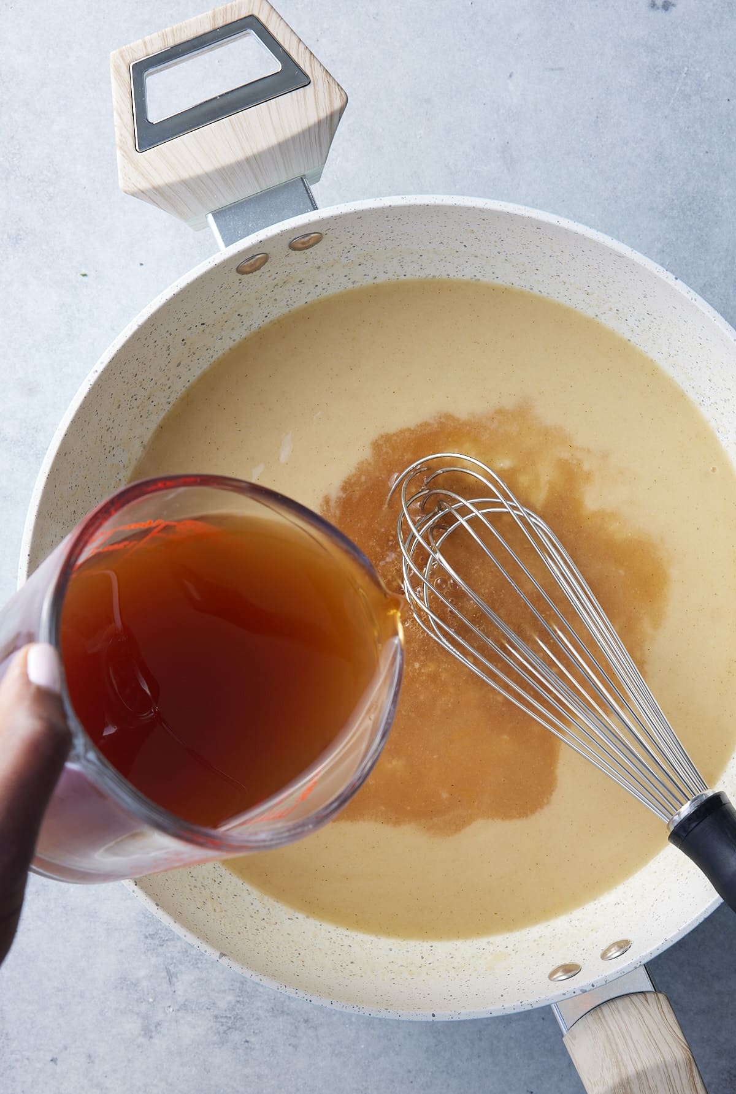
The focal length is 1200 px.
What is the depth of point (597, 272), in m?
0.433
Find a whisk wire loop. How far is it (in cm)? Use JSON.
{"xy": [559, 637], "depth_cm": 43.5}
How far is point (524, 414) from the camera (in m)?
0.442
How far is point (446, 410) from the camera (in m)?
0.441
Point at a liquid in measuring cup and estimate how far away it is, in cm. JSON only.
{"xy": [218, 657], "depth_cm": 33.7}
